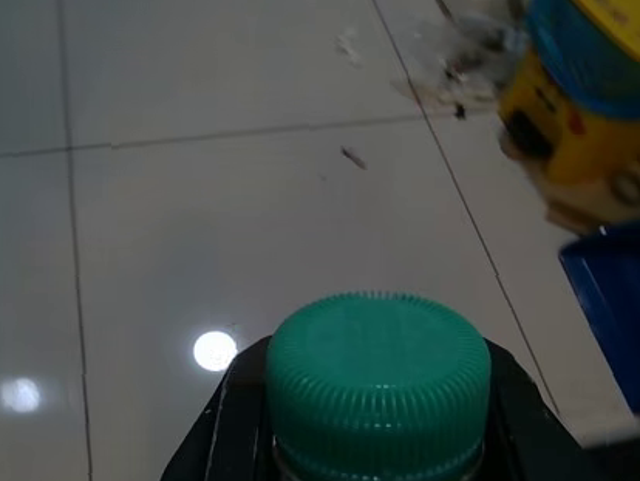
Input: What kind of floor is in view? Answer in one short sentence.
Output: It is a shiny floor of large, pale tiles.
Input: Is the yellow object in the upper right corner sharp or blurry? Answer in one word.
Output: Blurry
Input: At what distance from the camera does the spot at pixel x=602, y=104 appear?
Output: About 76.8 cm
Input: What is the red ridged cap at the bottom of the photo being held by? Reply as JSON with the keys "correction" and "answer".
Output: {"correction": "The ridged cap is green, not red.", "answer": "It appears to be held between black gripper fingers."}
